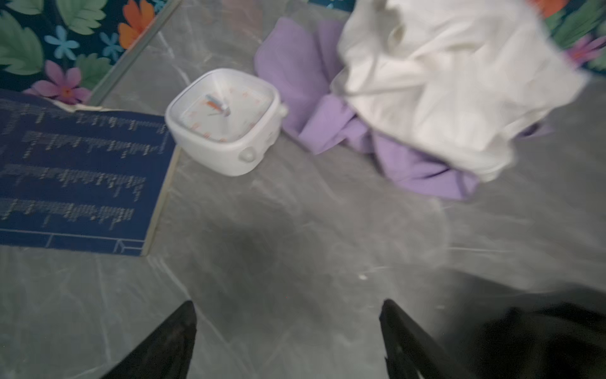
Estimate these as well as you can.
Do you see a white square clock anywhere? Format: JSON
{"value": true}
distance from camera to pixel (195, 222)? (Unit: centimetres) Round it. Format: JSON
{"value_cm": 20}
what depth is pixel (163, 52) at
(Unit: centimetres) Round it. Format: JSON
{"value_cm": 30}
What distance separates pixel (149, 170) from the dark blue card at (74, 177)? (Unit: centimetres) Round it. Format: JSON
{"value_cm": 6}
